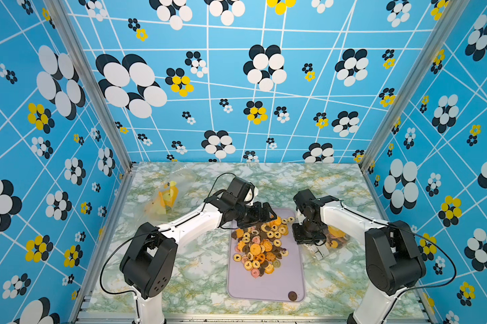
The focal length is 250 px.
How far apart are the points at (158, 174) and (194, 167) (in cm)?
17.6
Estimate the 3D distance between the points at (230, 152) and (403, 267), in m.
0.869
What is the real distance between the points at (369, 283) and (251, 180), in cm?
69.1
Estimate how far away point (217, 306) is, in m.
0.819
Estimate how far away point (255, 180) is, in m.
1.172
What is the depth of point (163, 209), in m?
0.987
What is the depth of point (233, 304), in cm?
82.3
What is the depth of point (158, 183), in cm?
116.3
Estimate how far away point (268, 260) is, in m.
0.904
